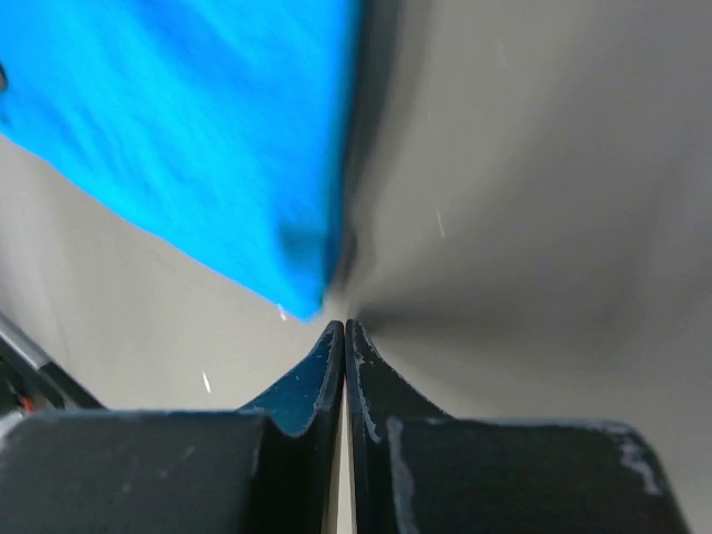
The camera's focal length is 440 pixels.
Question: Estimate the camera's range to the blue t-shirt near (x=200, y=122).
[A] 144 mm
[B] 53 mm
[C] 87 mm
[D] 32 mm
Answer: A

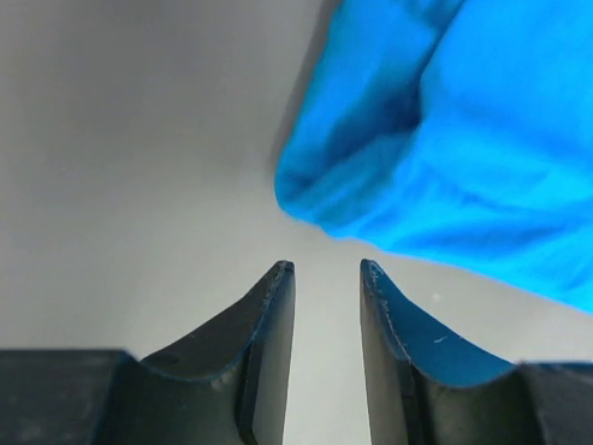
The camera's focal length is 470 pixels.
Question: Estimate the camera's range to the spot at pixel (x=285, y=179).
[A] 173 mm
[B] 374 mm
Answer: A

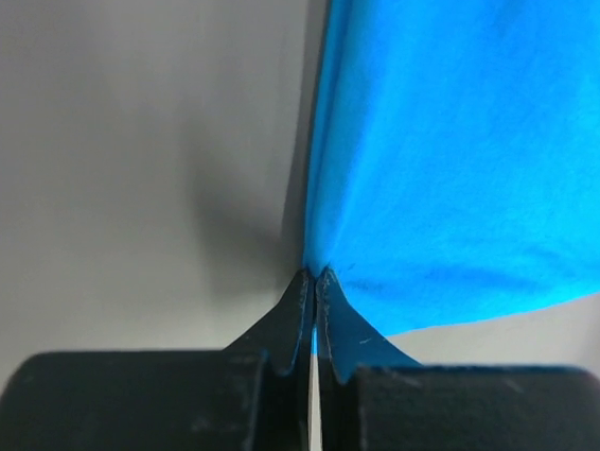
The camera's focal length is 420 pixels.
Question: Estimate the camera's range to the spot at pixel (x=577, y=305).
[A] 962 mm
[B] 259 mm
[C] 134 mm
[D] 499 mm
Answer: B

